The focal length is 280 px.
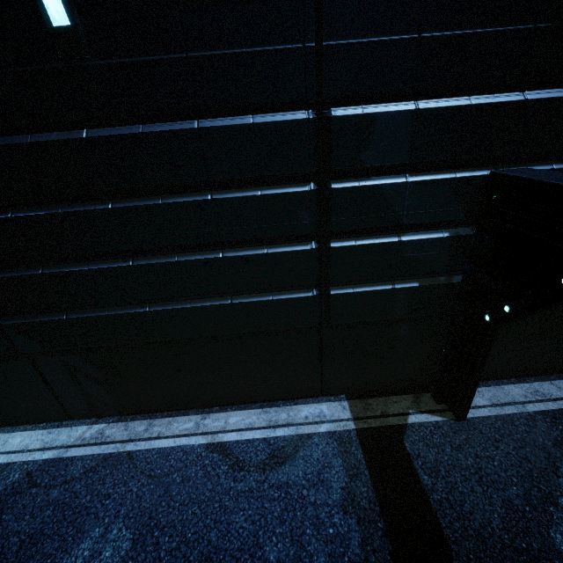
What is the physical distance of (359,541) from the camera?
14.4 ft

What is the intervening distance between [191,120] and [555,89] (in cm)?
503

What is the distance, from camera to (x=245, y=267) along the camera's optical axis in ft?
15.8

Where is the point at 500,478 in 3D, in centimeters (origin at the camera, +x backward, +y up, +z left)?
(-502, -350, -389)

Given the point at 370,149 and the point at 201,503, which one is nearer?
the point at 370,149

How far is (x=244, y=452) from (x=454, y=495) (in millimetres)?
3833

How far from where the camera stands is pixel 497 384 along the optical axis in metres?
6.71

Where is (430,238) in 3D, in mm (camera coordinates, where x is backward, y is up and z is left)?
(-4746, 719, -2514)

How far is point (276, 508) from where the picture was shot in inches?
192

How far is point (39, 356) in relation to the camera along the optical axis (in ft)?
18.9

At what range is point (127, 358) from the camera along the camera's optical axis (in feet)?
19.4

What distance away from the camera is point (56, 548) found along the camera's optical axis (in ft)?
15.1

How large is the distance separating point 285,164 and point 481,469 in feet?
20.9

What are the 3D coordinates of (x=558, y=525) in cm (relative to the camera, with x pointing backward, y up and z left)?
(-439, -381, -432)

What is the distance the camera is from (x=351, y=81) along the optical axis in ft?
12.5

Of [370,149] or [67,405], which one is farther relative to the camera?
[67,405]

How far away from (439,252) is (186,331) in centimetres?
480

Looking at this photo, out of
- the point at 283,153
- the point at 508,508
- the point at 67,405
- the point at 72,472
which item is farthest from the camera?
the point at 67,405

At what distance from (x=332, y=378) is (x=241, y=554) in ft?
11.2

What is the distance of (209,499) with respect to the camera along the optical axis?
5070mm

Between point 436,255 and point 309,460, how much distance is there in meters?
4.56

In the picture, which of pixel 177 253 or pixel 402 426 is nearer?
pixel 177 253

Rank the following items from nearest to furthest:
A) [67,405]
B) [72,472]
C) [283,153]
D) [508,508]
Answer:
[283,153] → [508,508] → [72,472] → [67,405]
